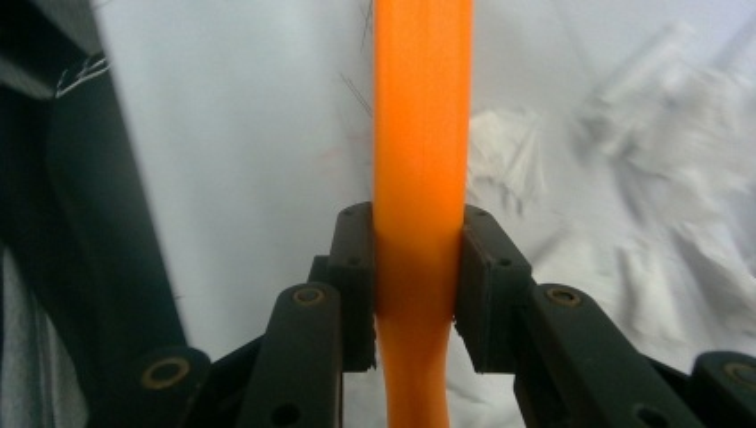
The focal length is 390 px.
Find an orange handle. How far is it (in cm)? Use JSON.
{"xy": [423, 29], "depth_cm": 8.1}
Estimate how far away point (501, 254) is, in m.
0.079
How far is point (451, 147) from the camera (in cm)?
8.7
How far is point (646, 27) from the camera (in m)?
0.155
